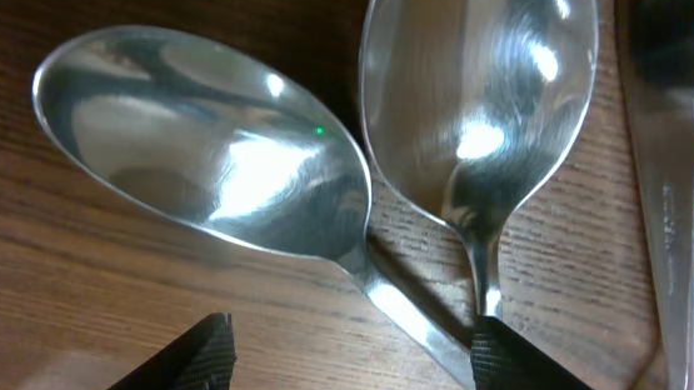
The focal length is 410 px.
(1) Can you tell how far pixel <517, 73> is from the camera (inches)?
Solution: The depth is 2.9 inches.
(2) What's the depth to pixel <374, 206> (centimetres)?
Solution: That's 9.6 centimetres.
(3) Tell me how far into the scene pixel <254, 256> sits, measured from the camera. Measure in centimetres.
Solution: That's 10.5 centimetres.
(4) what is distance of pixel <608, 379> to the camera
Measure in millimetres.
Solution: Close to 123 millimetres.
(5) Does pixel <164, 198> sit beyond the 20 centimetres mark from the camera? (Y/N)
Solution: N
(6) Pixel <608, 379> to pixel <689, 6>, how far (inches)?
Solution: Roughly 4.1 inches in a straight line.
